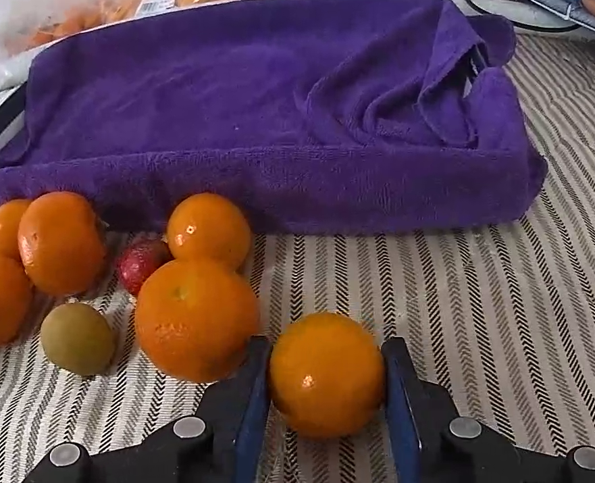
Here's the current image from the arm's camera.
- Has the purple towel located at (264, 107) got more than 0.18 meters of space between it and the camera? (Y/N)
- Y.
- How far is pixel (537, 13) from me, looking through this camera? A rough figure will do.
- 0.27 meters.
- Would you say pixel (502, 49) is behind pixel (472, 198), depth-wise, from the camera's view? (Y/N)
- Y.
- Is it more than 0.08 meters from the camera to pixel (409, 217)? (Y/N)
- Y.
